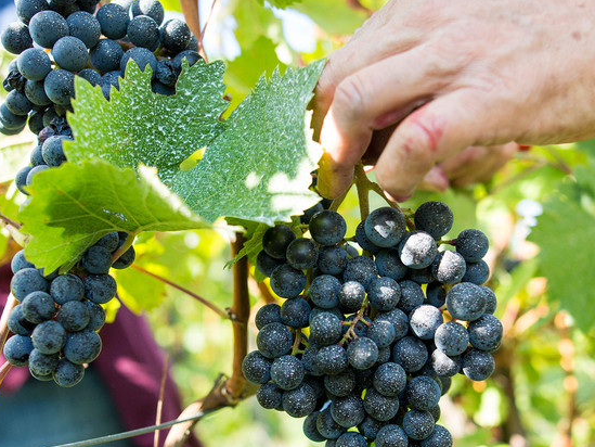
| camera-to-grape bunch at (63, 311) distance | 41.7 cm |
